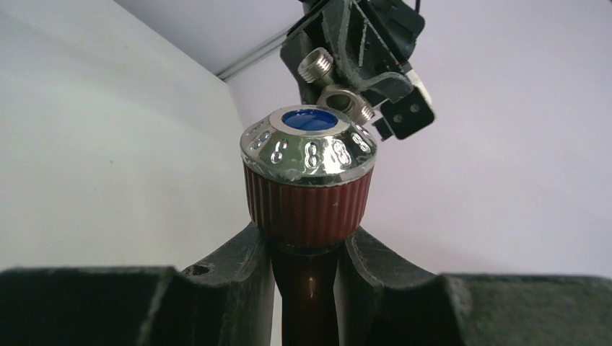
Prompt: What's the distance to the point at <470, 140> from the camera position?
Options: 76 centimetres | 152 centimetres
Response: 76 centimetres

Prompt: camera to the blue cap seen at <310, 119> distance pls
Options: 5 centimetres | 9 centimetres | 3 centimetres
Response: 9 centimetres

Prompt: How far does the point at <45, 206> lie from the point of view of this shot?
Options: 17 centimetres | 32 centimetres | 9 centimetres | 5 centimetres
Response: 32 centimetres

Prompt: As seen in the photo, which lies farther from the camera: the point at <94, 300> or the ribbed knob seen at <309, 195>?
Options: the ribbed knob seen at <309, 195> | the point at <94, 300>
Response: the ribbed knob seen at <309, 195>

Prompt: I want to know how far the point at <413, 34> is from the camera.
Options: 52 centimetres | 33 centimetres | 82 centimetres | 21 centimetres
Response: 33 centimetres

